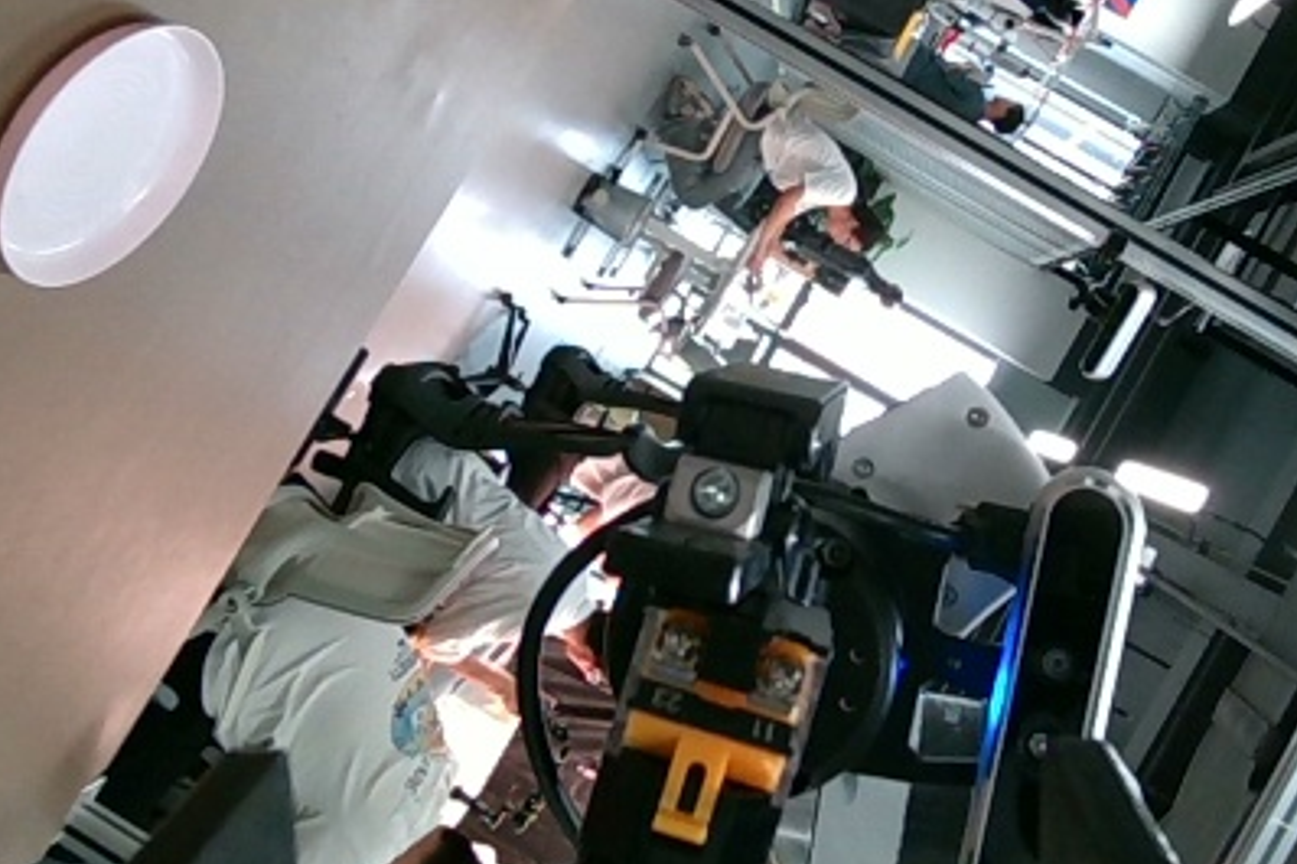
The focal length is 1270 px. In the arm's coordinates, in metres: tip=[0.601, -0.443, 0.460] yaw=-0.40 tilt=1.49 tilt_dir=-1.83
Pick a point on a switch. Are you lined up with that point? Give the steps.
Switch: pixel (699, 715)
Going straight down, the gripper lands: left of the picture
Gap right in the picture ≈ -0.028 m (measured in the arm's xy plane; from this camera angle, the point appears right of the landing spot)
Gap up in the picture ≈ -0.145 m
Picture right, in the arm's axes = (cos(yaw), sin(yaw)) = (cos(-0.40), sin(-0.40)) = (0.921, -0.389)
Picture up, in the arm's axes = (-sin(yaw), cos(yaw)) = (0.389, 0.921)
Move = gap right * picture right + gap up * picture up = -0.028 * (0.921, -0.389) + (-0.145) * (0.389, 0.921) = (-0.082, -0.123) m
Goal = tip + move = (0.601, -0.443) + (-0.082, -0.123) = (0.519, -0.566) m
Length of the move = sqrt((-0.082)^2 + (-0.123)^2) = 0.148 m
Lined up (within 0.02 m)? 0.148 >= 0.02, so no
